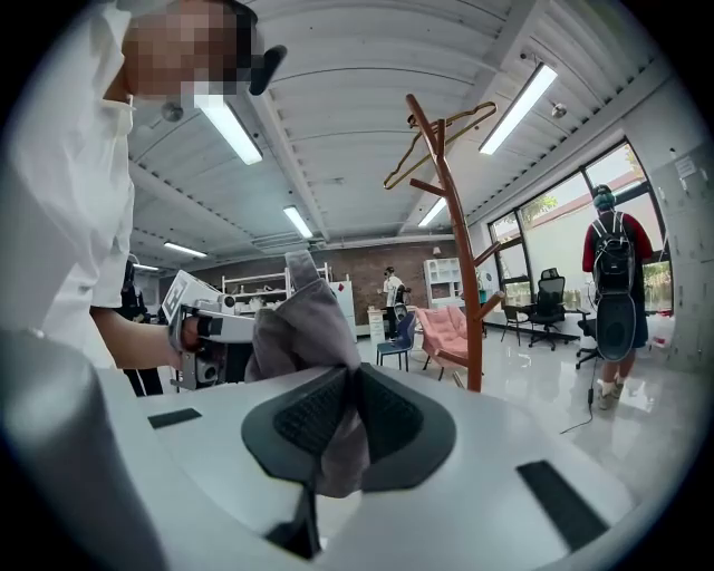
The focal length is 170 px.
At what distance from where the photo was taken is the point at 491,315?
3.437 metres

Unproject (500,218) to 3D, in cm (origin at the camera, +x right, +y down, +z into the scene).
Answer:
(340.5, -152.2, 313.0)

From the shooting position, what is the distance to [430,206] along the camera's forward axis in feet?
11.020

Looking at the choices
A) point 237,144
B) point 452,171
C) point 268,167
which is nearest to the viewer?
point 237,144

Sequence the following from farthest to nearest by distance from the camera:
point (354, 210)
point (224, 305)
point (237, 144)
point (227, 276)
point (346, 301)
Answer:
point (227, 276) > point (346, 301) > point (354, 210) > point (237, 144) > point (224, 305)

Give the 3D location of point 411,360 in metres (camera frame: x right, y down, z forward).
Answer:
(0.878, 1.258, 2.491)

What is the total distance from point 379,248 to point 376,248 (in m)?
0.093

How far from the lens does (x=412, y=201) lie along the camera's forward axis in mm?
3149

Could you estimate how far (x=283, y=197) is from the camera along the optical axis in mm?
2596

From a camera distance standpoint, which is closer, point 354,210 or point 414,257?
point 354,210

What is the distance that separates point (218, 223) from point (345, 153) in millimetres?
2900

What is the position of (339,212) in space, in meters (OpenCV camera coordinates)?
(-0.346, -1.467, 3.378)

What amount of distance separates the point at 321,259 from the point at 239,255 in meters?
2.698

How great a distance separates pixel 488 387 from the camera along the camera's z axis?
1.365 metres

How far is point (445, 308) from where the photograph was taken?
7.478 ft

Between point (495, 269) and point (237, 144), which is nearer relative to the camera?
point (237, 144)

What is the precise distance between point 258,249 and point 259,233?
61.6cm

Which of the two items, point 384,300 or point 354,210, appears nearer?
point 354,210

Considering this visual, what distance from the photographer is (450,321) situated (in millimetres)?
2149

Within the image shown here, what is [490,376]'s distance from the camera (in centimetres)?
155.5

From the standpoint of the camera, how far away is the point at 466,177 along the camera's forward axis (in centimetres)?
235.1

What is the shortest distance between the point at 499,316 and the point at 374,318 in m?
2.980

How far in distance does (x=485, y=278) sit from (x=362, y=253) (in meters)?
3.244
